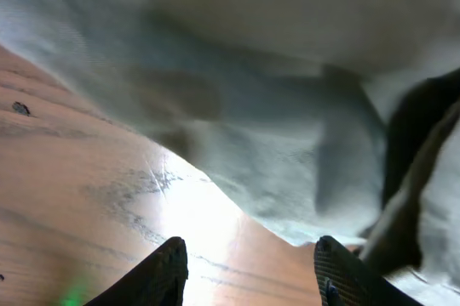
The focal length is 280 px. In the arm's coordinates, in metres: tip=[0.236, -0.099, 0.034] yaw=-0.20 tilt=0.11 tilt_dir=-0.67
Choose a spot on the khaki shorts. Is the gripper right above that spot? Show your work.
Khaki shorts: at (275, 144)
Where the gripper would land: (241, 176)
Error right in the picture ≈ 0.016 m
Error up in the picture ≈ 0.017 m
Picture right, in the arm's axes = (cos(yaw), sin(yaw)) = (cos(-0.20), sin(-0.20)) = (0.980, -0.199)
Picture up, in the arm's axes = (-sin(yaw), cos(yaw)) = (0.199, 0.980)
Move = error right · picture right + error up · picture up = 0.016 · (0.980, -0.199) + 0.017 · (0.199, 0.980) = (0.019, 0.013) m
New position = tip + move = (0.236, -0.099) + (0.019, 0.013) = (0.255, -0.086) m
Length of the move = √(0.019² + 0.013²) = 0.023 m
Lined up (within 0.02 m)? 0.023 ≥ 0.02, so no
